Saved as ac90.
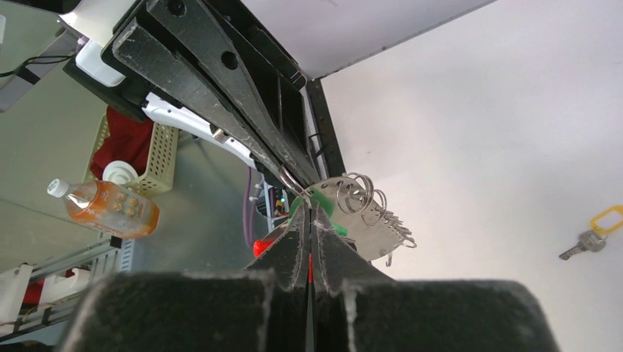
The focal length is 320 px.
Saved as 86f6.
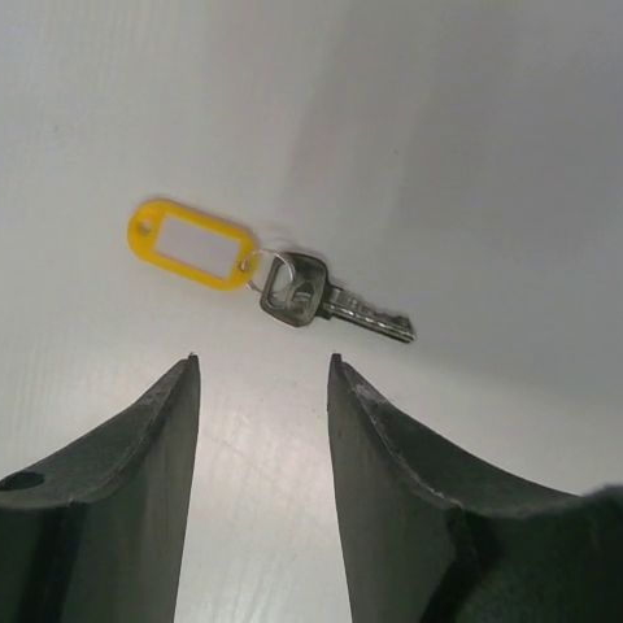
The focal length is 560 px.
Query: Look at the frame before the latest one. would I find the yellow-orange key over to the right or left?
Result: right
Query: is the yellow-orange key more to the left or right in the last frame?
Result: left
